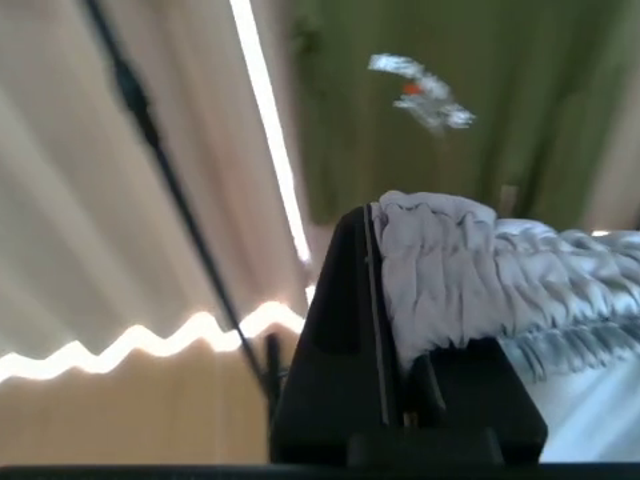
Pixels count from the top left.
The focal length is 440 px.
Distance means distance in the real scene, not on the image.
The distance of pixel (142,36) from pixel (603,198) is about 98.0cm.
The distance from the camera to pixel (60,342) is 111.4cm.
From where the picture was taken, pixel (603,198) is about 95.0cm away.
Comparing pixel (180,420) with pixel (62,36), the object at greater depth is pixel (180,420).
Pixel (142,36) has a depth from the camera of 63.3cm.
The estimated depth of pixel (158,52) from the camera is 65.3cm.
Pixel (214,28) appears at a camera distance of 62.6cm.
